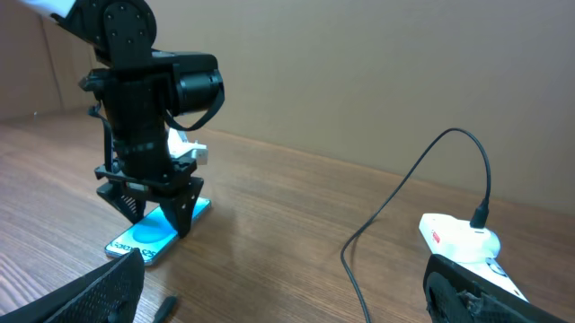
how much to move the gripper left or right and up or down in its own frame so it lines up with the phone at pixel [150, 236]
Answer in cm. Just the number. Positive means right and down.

-17.1, 16.7

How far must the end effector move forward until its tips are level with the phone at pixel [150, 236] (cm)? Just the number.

22.0

